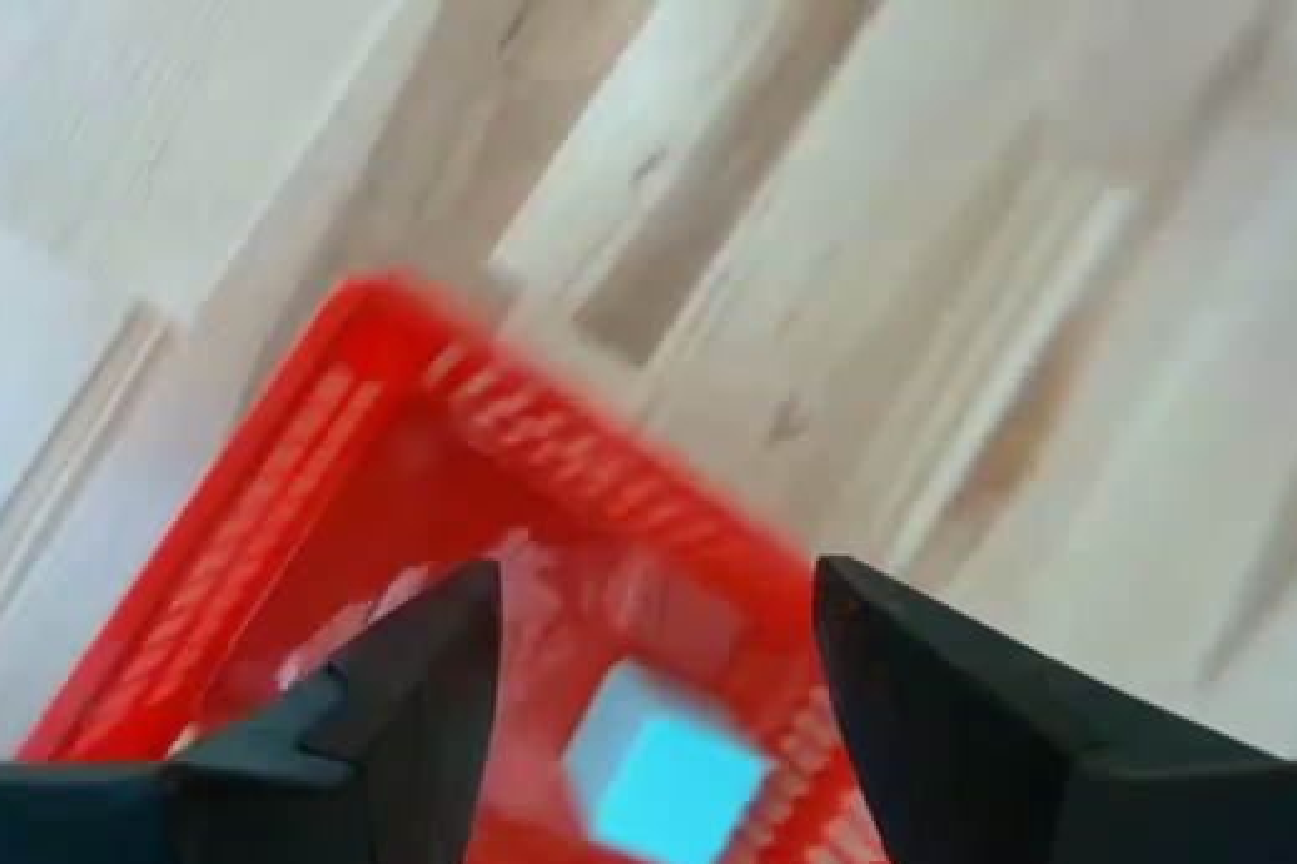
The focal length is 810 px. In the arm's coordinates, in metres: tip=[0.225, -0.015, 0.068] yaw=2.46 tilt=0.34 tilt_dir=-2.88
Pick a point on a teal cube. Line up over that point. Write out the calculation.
Teal cube: pixel (664, 775)
Going straight down, the gripper lands at: (568, 515)
Gap right in the picture ≈ 0.015 m
Gap up in the picture ≈ -0.050 m
Picture right, in the arm's axes = (cos(yaw), sin(yaw)) = (cos(2.46), sin(2.46)) = (-0.777, 0.630)
Picture up, in the arm's axes = (-sin(yaw), cos(yaw)) = (-0.630, -0.777)
Move = gap right × picture right + gap up × picture up = 0.015 × (-0.777, 0.630) + (-0.050) × (-0.630, -0.777) = (0.020, 0.048) m
Goal = tip + move = (0.225, -0.015) + (0.020, 0.048) = (0.245, 0.033) m
Distance to move = √(0.020² + 0.048²) = 0.052 m
Lined up before the move (within 0.02 m)? 0.052 ≥ 0.02, so no
